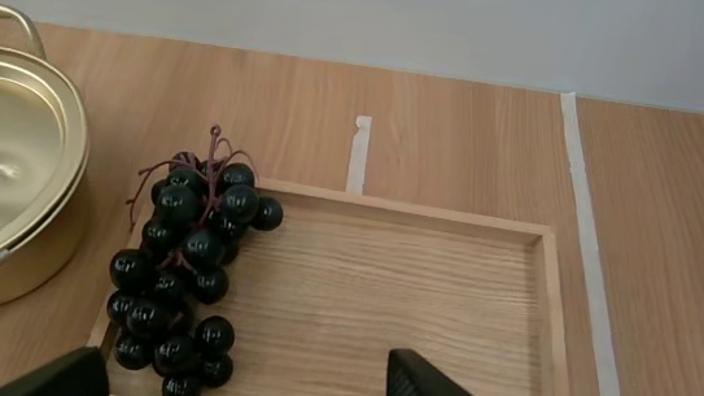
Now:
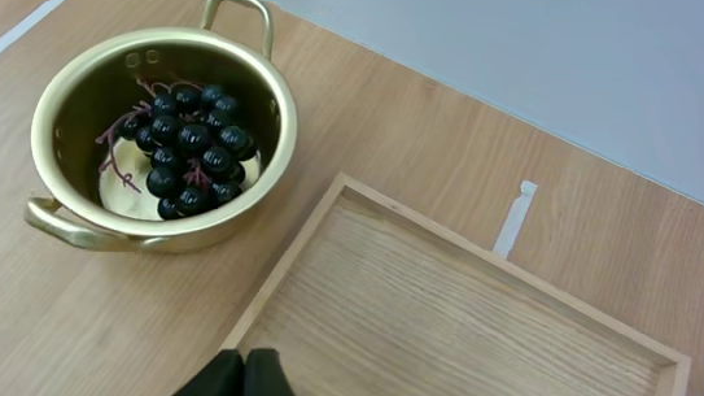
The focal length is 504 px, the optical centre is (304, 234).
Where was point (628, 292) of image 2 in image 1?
[484, 188]
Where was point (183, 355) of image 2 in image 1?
out of view
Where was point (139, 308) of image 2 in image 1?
out of view
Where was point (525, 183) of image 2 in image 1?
[360, 118]
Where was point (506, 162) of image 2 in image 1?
[335, 105]
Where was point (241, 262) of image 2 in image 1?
[83, 289]
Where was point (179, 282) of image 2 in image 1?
[17, 333]
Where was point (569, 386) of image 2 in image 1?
[454, 294]
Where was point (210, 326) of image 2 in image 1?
hidden
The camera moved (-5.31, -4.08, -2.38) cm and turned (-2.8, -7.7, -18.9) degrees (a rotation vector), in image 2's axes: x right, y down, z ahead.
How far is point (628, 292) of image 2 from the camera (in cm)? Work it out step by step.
Same point in image 1: (484, 188)
Lens distortion: small
Corrected for the turn = (484, 188) rotated by (2.8, 7.7, 18.9) degrees = (574, 236)
Parallax in y = 236 − 292 = -56 px
Pixels from centre = 236 − 234 = 2 px
Depth = (focal length × move down − pixels from centre × move ahead) ÷ parallax = (504 × (-4.08) − 2 × (-2.38)) ÷ (-56) = (-2056.32 − (-4.76)) ÷ (-56) = -2051.56 ÷ (-56) = 36.6 cm
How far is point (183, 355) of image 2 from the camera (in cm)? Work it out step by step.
Same point in image 1: out of view, so can't triangulate
Depth by eye ≈ 32.4 cm
